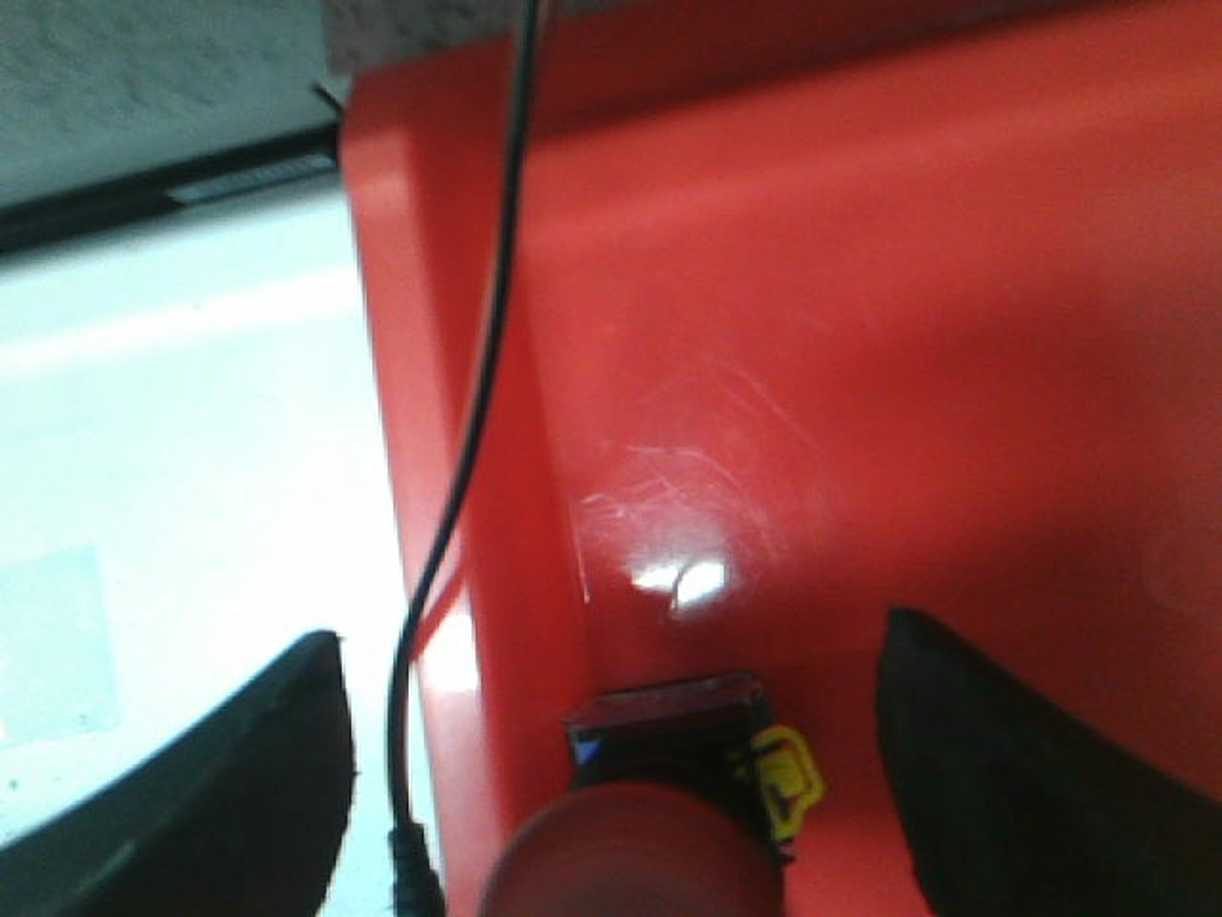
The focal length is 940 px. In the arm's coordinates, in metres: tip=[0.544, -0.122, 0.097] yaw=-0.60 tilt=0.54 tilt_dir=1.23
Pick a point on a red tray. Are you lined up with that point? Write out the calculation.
Red tray: pixel (867, 323)
Spot straight below the gripper: (681, 654)
Error right in the picture ≈ 0.038 m
Error up in the picture ≈ 0.063 m
Picture right, in the arm's axes = (cos(yaw), sin(yaw)) = (cos(-0.60), sin(-0.60)) = (0.825, -0.565)
Picture up, in the arm's axes = (-sin(yaw), cos(yaw)) = (0.565, 0.825)
Move = error right × picture right + error up × picture up = 0.038 × (0.825, -0.565) + 0.063 × (0.565, 0.825) = (0.067, 0.031) m
New position = tip + move = (0.544, -0.122) + (0.067, 0.031) = (0.611, -0.091) m
Distance to move = √(0.067² + 0.031²) = 0.074 m
Lined up (within 0.02 m)? 0.074 ≥ 0.02, so no
